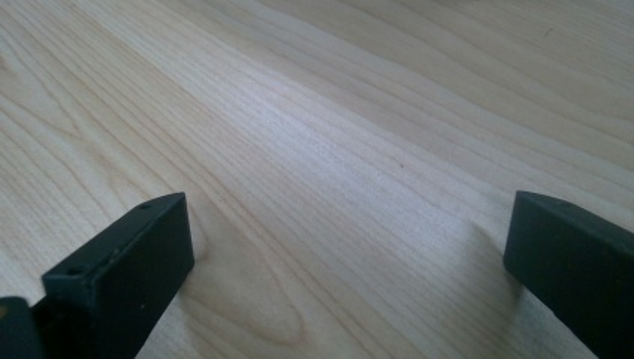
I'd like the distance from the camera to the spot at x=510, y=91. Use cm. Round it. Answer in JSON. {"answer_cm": 18}
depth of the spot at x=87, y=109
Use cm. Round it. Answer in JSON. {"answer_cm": 17}
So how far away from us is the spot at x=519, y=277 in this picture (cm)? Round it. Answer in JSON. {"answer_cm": 10}
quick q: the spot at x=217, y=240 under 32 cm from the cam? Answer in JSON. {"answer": true}
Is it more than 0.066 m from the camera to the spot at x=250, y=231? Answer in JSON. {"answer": true}
